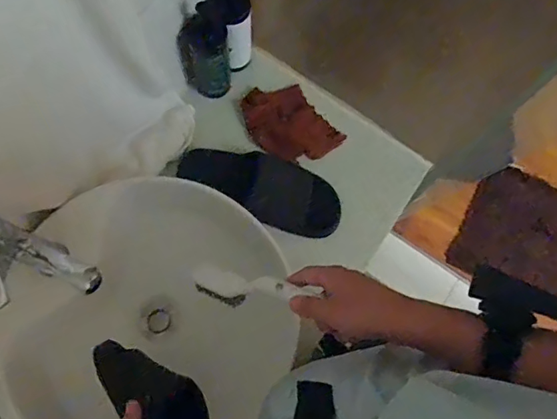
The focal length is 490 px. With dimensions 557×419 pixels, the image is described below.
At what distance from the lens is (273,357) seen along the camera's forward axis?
28.54 inches

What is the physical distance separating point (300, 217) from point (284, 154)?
0.116 metres

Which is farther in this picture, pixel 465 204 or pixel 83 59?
pixel 465 204

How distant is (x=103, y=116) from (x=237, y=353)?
0.423 m

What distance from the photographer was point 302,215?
859mm

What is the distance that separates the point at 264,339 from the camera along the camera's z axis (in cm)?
72.8

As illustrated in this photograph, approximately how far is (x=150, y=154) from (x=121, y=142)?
0.059m

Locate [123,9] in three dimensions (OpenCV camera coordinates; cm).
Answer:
(-23.2, -30.0, 72.7)

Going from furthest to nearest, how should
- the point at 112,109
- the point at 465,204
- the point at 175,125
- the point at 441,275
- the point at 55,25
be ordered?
the point at 465,204, the point at 441,275, the point at 175,125, the point at 112,109, the point at 55,25

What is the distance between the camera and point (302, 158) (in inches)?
33.92

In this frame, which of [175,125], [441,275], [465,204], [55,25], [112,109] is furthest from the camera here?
[465,204]

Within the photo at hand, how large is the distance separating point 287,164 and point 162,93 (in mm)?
246

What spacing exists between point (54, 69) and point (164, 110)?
0.188 meters

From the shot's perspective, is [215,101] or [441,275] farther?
[441,275]

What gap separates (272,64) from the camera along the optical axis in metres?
0.926

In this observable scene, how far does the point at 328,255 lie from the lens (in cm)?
82.7

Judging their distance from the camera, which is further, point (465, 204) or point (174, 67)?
point (465, 204)

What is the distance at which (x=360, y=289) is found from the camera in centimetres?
50.8

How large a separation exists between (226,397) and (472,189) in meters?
1.142

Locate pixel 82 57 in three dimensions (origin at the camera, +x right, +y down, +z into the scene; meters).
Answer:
(-0.292, -0.226, 0.721)

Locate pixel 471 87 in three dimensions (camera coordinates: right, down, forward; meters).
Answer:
(0.309, -0.194, 0.789)

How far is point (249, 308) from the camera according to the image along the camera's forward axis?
734 mm

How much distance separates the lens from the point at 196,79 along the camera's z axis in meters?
0.837
